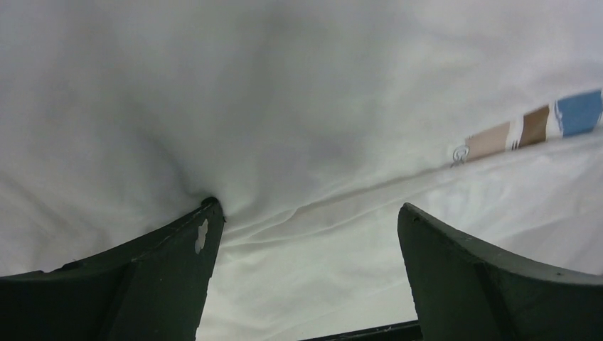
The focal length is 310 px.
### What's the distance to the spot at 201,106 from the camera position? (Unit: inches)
4.9 in

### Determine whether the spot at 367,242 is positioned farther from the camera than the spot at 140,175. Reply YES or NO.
YES

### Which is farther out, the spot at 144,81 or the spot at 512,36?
the spot at 512,36

